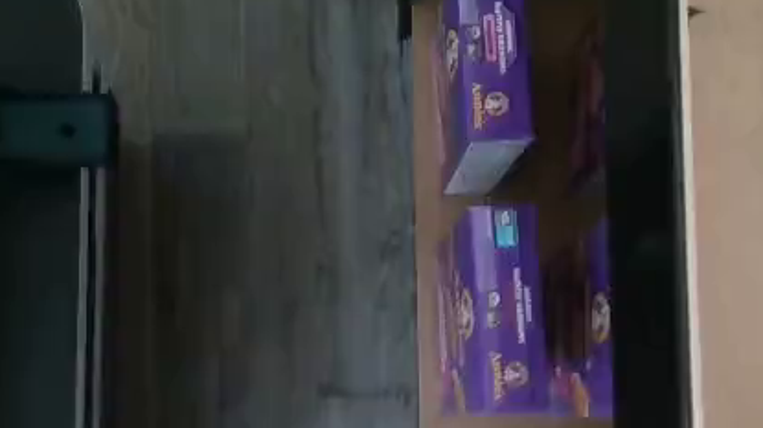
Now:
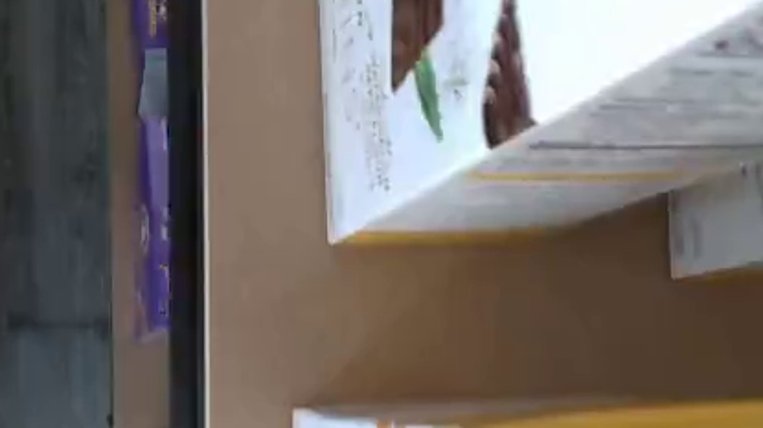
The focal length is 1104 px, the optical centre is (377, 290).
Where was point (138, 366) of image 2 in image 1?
out of view
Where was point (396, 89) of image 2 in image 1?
out of view
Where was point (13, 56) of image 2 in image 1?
[323, 139]
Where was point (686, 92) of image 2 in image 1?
out of view
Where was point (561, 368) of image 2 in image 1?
out of view
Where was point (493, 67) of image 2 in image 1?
out of view
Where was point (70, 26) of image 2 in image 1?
[374, 108]
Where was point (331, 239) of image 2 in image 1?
out of view
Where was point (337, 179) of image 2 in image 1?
out of view
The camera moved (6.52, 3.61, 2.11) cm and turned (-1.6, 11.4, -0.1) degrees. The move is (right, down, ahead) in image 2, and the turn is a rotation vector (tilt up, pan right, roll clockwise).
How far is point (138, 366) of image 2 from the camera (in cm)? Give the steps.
In image 1: out of view, so can't triangulate
Depth ≈ 90.0 cm
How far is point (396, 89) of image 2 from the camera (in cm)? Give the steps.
In image 1: out of view, so can't triangulate
Depth ≈ 20.7 cm
